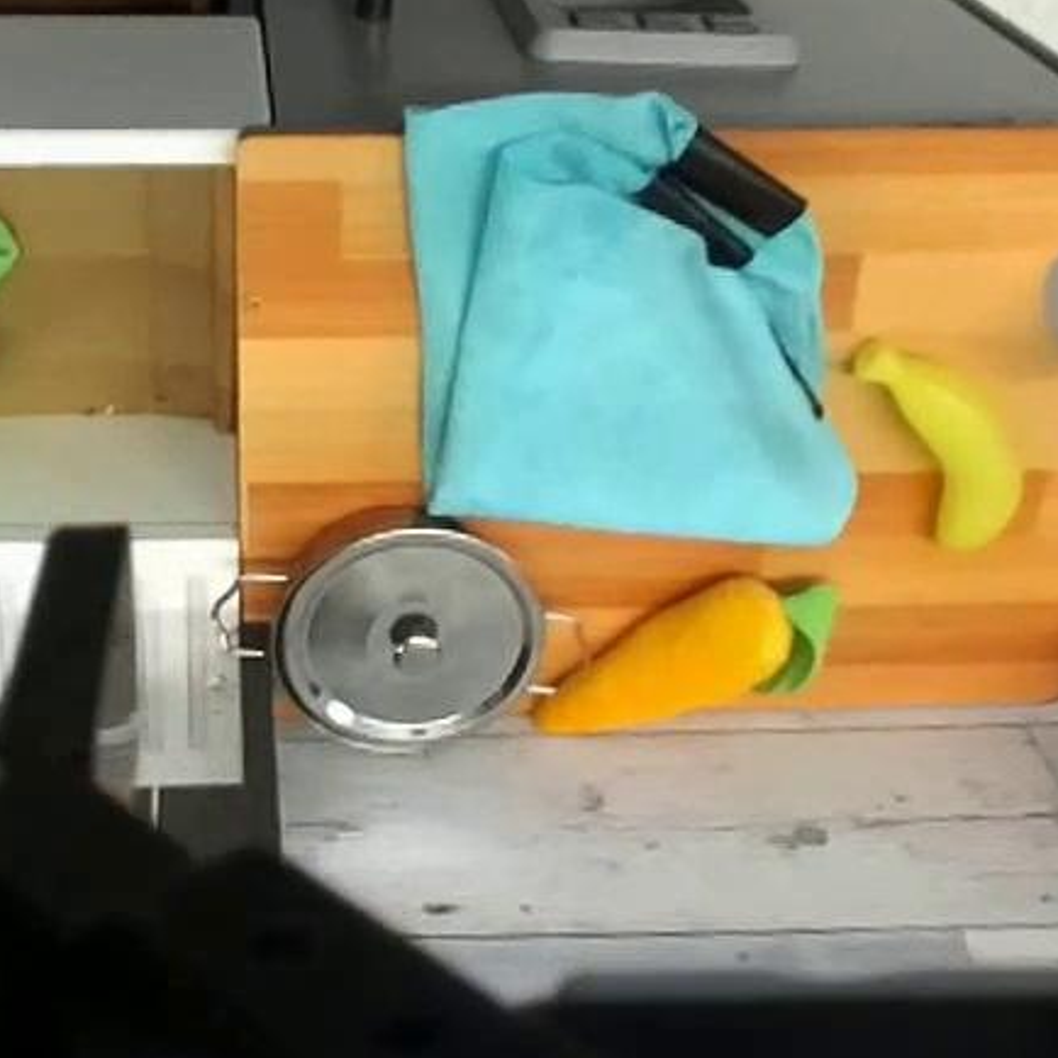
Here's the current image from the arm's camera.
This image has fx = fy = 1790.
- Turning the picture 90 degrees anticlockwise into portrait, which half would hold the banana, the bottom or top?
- top
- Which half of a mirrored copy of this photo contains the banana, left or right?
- left
